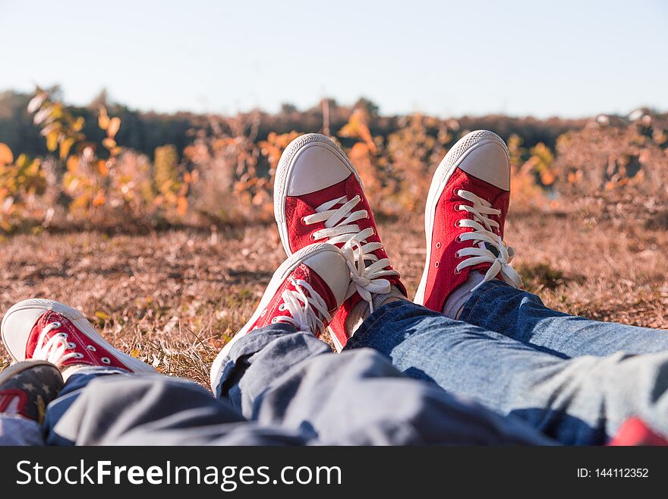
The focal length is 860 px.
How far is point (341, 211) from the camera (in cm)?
99.8
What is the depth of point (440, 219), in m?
1.00
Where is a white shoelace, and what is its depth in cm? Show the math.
Pixel: (354, 246)
Edges: (329, 200), (379, 292)
Span in the image = √((379 - 329)² + (292 - 200)²) = 105 px
Real span ≈ 11.5 cm
Depth = focal length × real span / span in the image = 860 × 11.5 / 105 = 94.2 cm
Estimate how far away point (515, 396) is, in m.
0.63
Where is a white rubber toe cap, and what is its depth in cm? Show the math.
Pixel: (316, 168)
Edges: (287, 184), (341, 154)
Span in the image = √((341 - 287)² + (184 - 154)²) = 62 px
Real span ≈ 7.3 cm
Depth = focal length × real span / span in the image = 860 × 7.3 / 62 = 101.3 cm
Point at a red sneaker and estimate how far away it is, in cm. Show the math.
Pixel: (332, 219)
Edges: (295, 140), (371, 307)
Span in the image = √((371 - 295)² + (307 - 140)²) = 183 px
Real span ≈ 21.4 cm
Depth = focal length × real span / span in the image = 860 × 21.4 / 183 = 100.6 cm
